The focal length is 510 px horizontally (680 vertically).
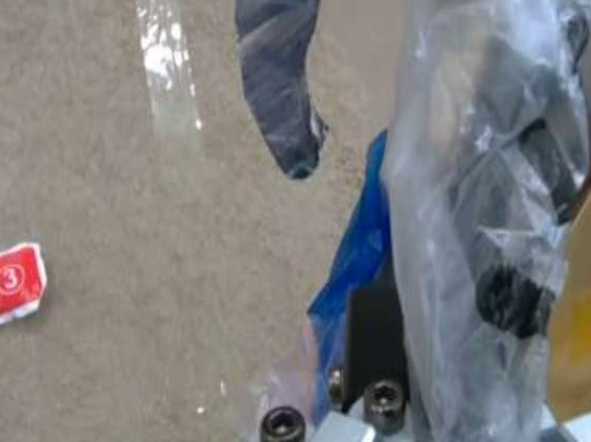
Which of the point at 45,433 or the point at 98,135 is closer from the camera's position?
the point at 45,433

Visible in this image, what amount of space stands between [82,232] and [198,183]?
0.333 ft

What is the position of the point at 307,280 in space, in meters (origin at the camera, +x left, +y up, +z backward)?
(-0.012, -0.043, -0.485)

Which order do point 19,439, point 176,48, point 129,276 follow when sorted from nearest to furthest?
point 19,439
point 129,276
point 176,48

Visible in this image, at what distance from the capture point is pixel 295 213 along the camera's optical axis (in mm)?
505

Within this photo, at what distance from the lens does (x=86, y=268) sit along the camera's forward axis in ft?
1.47

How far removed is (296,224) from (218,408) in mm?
150

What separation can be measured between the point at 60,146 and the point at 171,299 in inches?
5.46

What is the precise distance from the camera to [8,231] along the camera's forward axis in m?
0.44

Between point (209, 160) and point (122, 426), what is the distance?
0.20 metres

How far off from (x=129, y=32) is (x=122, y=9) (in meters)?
0.02

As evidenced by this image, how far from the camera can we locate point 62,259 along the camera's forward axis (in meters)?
0.45

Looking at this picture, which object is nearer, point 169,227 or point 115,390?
point 115,390

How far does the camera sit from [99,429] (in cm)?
40.6

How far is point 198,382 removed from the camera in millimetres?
432

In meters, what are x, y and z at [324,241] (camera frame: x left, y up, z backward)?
(-0.030, -0.016, -0.503)

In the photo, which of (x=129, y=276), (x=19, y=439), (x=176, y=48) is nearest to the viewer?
(x=19, y=439)

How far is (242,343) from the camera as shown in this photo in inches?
17.77

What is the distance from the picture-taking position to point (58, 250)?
447 millimetres

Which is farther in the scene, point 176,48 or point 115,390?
point 176,48

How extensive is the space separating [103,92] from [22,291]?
15.6cm

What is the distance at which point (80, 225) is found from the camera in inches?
18.03

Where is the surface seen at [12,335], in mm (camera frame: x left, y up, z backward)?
(213, -67, -417)
